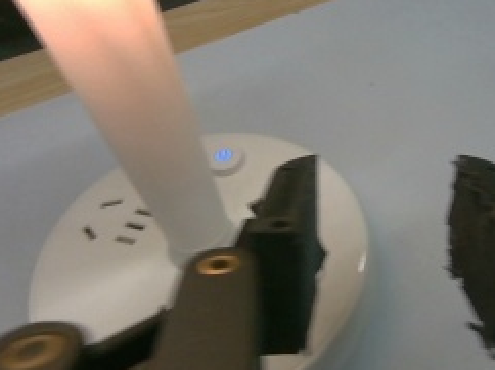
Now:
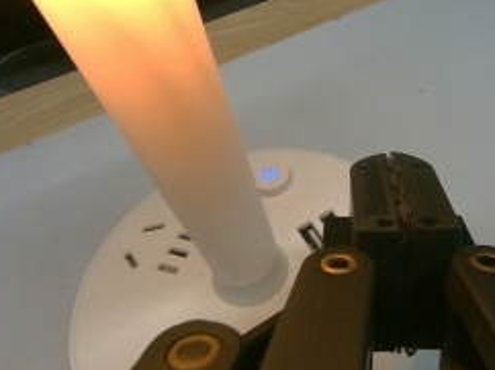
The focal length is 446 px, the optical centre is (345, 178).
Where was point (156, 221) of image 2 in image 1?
[114, 198]
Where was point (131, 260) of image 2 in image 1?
[90, 233]
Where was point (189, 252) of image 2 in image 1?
[145, 225]
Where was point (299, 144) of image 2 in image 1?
[256, 130]
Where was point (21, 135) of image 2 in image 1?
out of view
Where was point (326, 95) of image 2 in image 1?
[283, 84]
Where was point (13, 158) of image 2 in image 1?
out of view
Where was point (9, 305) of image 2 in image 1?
out of view
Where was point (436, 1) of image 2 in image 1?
out of view
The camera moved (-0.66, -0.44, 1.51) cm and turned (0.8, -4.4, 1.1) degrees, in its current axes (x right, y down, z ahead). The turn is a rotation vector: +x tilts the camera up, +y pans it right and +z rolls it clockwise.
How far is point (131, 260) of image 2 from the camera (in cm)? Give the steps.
In image 1: (90, 233)
Lens distortion: small
Without the rotation = (90, 233) rotated by (-0.8, 4.4, -1.1) degrees = (134, 241)
Shift in y = 241 - 260 = -19 px
Pixels from centre = 241 - 178 = 63 px
Depth = (focal length * move down - pixels from centre * move ahead) / shift = (446 * (-0.44) - 63 * 1.51) / (-19) = (-196.24 - 95.13) / (-19) = -291.37 / (-19) = 15.3 cm
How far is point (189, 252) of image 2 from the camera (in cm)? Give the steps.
In image 1: (145, 225)
Lens distortion: small
Without the rotation = (145, 225) rotated by (-0.8, 4.4, -1.1) degrees = (186, 233)
Shift in y = 233 - 252 = -19 px
Pixels from centre = 233 - 178 = 55 px
Depth = (focal length * move down - pixels from centre * move ahead) / shift = (446 * (-0.44) - 55 * 1.51) / (-19) = (-196.24 - 83.05) / (-19) = -279.29 / (-19) = 14.7 cm
